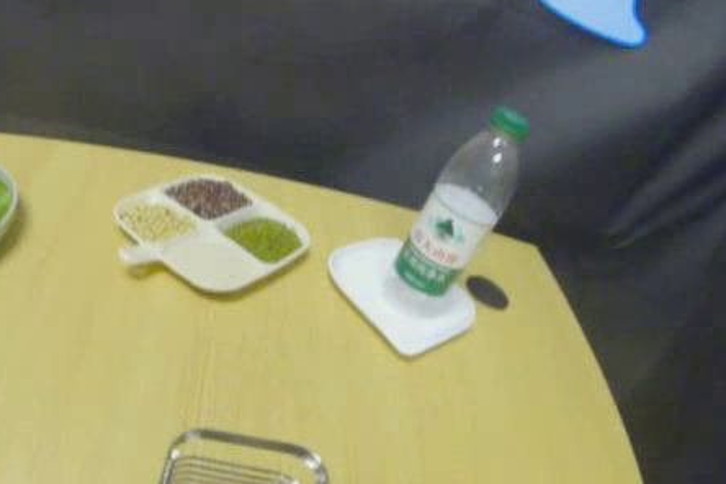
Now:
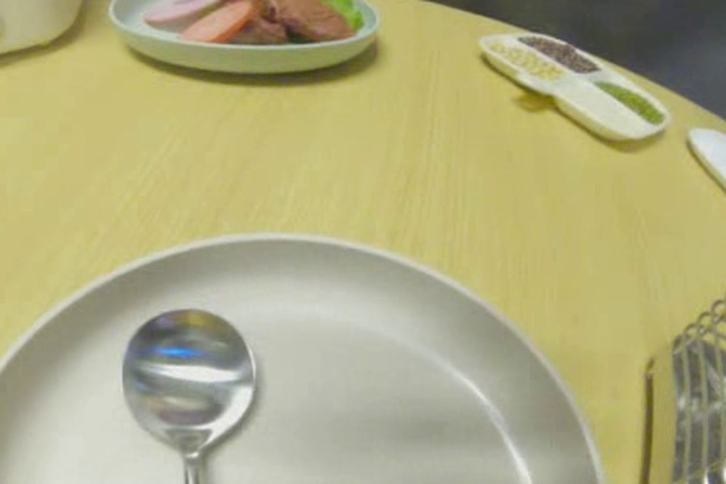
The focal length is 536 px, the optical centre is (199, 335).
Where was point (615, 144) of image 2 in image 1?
[217, 297]
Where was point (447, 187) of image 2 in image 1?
[14, 381]
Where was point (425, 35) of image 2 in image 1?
[82, 202]
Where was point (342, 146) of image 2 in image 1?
out of view
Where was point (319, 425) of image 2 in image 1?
out of view
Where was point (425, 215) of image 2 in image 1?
out of view
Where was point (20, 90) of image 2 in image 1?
out of view
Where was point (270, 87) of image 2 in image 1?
out of view
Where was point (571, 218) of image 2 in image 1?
[125, 391]
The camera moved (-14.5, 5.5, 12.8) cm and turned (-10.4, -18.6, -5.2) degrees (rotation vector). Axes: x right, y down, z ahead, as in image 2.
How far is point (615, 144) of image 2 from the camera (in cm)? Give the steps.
In image 1: (217, 297)
Lens distortion: too large to triangulate
Estimated depth ≈ 28.8 cm
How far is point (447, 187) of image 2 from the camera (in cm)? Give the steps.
In image 1: (14, 381)
Lens distortion: too large to triangulate
Estimated depth ≈ 26.4 cm
